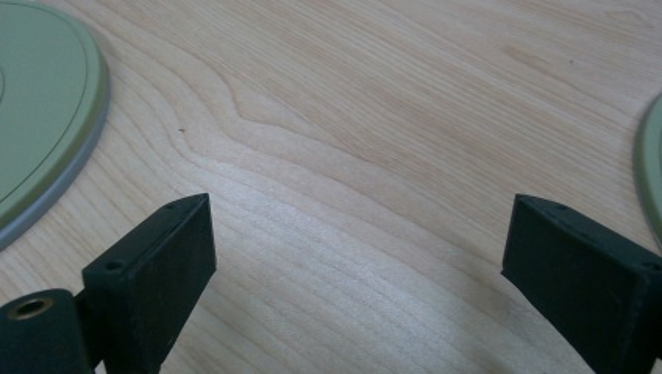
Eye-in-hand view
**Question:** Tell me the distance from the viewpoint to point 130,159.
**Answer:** It's about 13.7 centimeters away.

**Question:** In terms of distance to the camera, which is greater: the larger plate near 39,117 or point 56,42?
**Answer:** It would be point 56,42.

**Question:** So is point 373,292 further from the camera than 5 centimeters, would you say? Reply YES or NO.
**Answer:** YES

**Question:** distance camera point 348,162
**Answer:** Maybe 13.3 centimeters.

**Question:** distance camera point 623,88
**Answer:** Around 14.7 centimeters.

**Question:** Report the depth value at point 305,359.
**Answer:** Depth: 10.1 centimeters.

